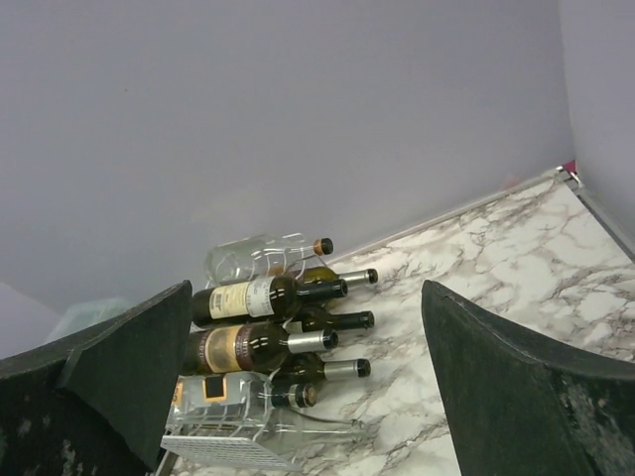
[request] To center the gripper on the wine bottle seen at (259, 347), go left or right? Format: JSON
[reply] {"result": "left"}
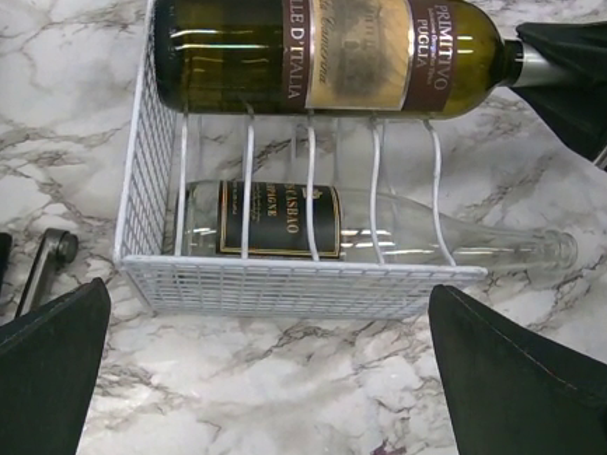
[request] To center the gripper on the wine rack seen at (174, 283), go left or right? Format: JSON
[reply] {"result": "left"}
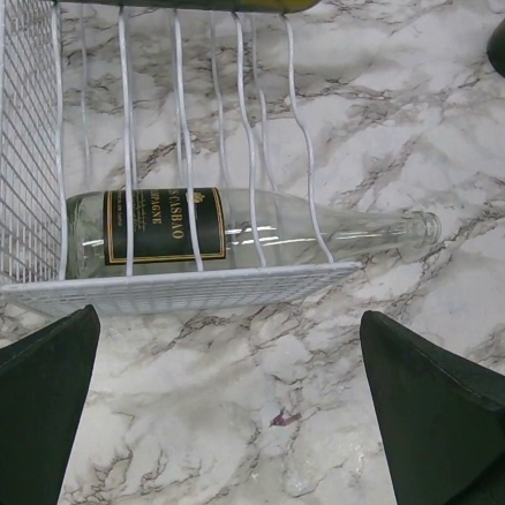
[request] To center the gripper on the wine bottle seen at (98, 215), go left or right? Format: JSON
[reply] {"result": "left"}
